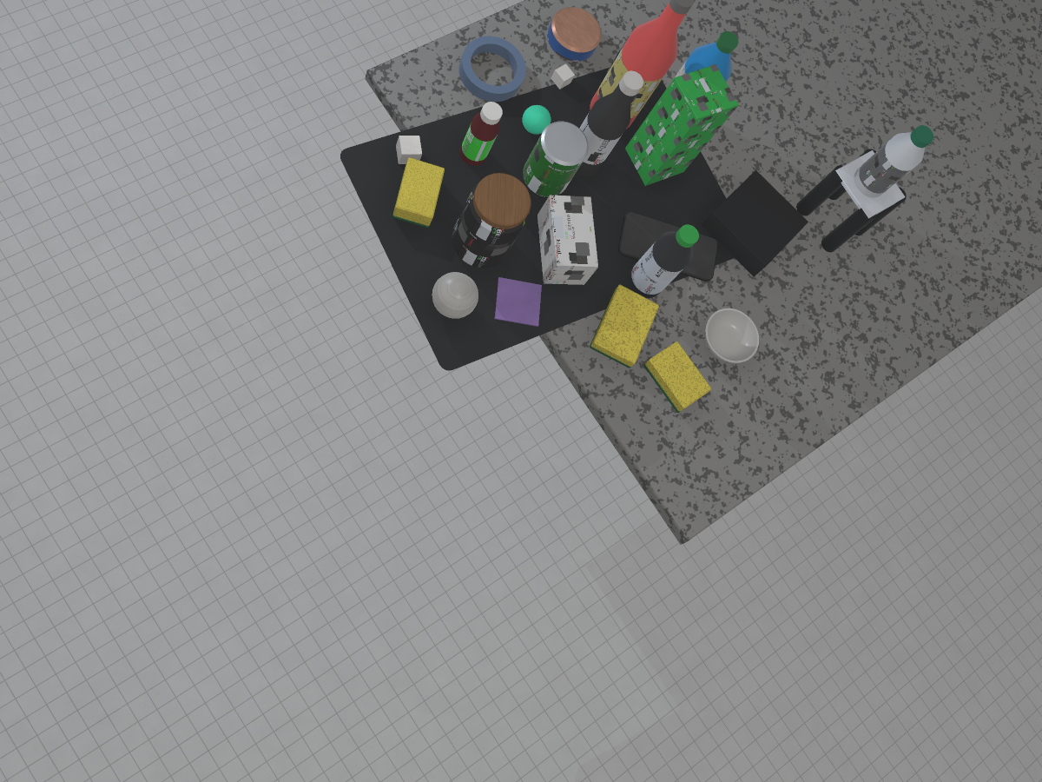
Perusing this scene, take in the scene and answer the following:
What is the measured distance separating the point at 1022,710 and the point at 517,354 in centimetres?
139.8

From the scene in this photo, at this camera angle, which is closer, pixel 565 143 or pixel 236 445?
pixel 565 143

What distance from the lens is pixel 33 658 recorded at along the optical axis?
2.10 meters

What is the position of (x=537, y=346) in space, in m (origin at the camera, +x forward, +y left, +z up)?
(2.559, -0.038, 0.099)

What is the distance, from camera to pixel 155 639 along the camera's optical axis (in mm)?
2167

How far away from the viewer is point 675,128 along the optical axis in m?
1.72

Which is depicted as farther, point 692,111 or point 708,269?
point 708,269

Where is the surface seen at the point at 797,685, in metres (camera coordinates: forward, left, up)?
(2.478, -0.596, -0.633)

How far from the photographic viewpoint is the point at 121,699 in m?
2.12

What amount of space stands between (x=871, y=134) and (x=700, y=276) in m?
0.46

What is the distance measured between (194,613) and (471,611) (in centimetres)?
54.1

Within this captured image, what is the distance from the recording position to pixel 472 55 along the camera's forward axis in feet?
5.99

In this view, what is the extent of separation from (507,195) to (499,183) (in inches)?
0.82

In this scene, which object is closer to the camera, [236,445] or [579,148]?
[579,148]

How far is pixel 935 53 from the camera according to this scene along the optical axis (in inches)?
82.81

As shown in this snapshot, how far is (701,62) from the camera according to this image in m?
1.74

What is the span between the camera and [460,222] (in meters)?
1.67
